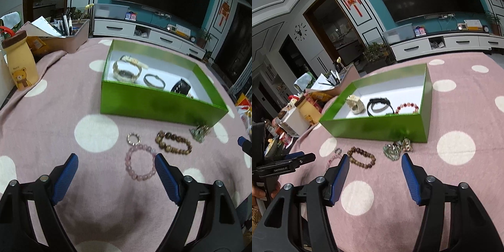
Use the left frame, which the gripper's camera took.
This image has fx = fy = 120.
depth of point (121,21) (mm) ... 1194
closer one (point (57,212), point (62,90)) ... point (57,212)
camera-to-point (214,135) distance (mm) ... 245
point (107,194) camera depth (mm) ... 141
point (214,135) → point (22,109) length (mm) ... 450
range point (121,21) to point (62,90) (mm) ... 1696
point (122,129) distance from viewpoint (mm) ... 200
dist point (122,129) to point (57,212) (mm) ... 168
